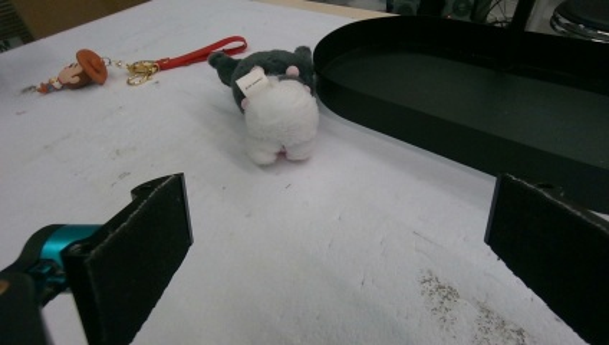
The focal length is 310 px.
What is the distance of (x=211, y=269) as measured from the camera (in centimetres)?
17.1

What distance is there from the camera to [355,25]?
322 millimetres

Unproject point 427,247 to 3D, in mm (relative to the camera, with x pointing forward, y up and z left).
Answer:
(168, -41, -67)

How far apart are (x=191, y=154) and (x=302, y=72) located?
0.107m

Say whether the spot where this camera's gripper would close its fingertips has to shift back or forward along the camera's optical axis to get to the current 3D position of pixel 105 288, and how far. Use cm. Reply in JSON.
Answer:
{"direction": "back", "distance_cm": 5.5}

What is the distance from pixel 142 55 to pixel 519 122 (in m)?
0.419

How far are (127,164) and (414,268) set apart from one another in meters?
0.219

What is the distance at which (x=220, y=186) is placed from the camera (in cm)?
21.7

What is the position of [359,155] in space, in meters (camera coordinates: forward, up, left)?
(0.225, 0.012, -0.040)

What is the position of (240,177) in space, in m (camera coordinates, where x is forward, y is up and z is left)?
(0.221, -0.004, 0.045)

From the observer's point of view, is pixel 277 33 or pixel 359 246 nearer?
pixel 359 246

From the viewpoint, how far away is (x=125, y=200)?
21.5cm

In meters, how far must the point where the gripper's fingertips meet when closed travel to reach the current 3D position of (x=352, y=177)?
0.101

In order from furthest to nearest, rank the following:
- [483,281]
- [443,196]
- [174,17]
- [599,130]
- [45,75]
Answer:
1. [174,17]
2. [45,75]
3. [599,130]
4. [443,196]
5. [483,281]

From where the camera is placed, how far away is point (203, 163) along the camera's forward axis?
0.773ft

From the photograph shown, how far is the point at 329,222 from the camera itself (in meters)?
0.187

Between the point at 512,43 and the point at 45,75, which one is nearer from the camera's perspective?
the point at 512,43

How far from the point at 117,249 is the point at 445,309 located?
14.2cm

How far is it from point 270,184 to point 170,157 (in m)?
0.090

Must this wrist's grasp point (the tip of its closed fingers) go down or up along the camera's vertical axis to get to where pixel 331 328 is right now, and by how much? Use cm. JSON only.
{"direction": "down", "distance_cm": 6.6}

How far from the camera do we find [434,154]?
219mm

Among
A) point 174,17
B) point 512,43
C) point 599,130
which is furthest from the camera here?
point 174,17

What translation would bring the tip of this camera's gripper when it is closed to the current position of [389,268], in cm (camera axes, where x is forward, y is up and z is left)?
(5.0, -4.3, -3.6)

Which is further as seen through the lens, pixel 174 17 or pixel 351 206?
pixel 174 17

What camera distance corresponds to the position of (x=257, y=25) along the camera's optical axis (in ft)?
1.415

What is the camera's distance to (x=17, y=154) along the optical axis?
269 millimetres

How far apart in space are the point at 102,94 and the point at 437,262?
0.356 meters
